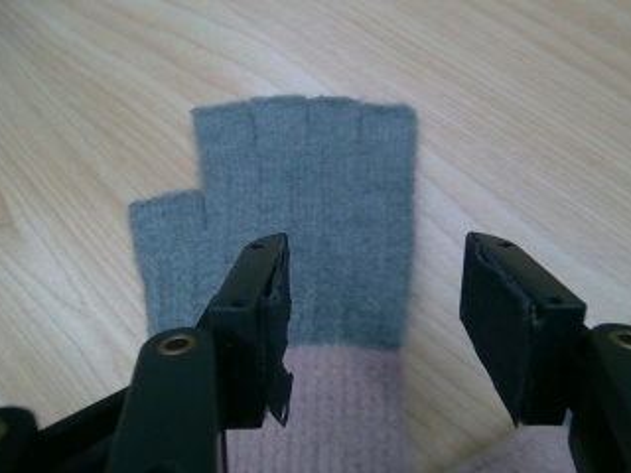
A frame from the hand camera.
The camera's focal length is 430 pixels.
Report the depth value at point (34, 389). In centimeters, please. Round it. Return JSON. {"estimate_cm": 16}
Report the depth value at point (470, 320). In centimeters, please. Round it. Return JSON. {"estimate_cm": 9}
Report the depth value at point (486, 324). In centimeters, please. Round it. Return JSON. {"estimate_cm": 8}
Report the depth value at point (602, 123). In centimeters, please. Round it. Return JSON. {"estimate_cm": 17}
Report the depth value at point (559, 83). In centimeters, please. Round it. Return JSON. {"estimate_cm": 18}
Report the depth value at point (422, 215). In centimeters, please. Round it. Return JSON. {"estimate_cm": 17}
